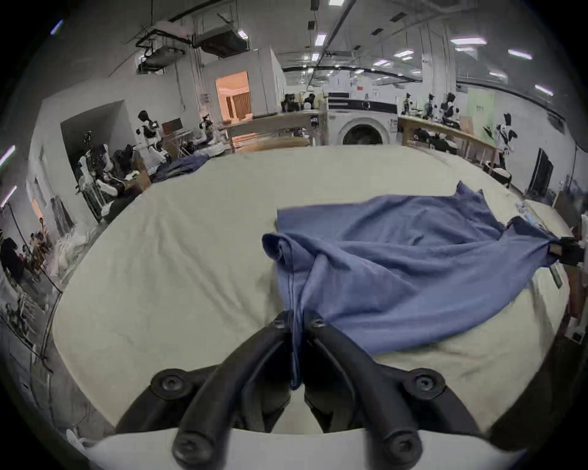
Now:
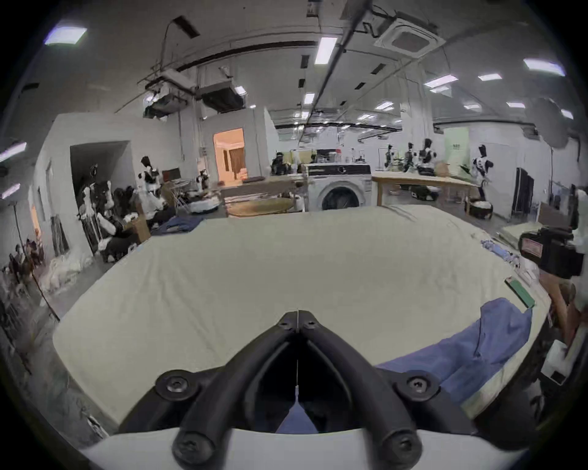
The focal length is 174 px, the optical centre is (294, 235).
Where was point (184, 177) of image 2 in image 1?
[186, 126]
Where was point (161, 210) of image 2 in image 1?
[165, 163]
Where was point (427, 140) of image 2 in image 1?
[450, 94]
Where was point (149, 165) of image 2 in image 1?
[147, 119]
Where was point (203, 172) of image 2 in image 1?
[206, 117]
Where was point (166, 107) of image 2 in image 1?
[161, 60]
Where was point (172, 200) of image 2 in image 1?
[176, 152]
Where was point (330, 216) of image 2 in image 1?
[355, 152]
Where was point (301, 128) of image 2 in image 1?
[311, 71]
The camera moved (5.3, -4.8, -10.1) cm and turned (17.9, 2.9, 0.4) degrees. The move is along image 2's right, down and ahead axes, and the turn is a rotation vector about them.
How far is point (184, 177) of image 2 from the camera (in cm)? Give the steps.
In image 1: (186, 126)
Lens distortion: too large to triangulate
Depth ≈ 499.1 cm
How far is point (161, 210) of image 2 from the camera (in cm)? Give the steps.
In image 1: (165, 163)
Lens distortion: too large to triangulate
Depth ≈ 284.1 cm
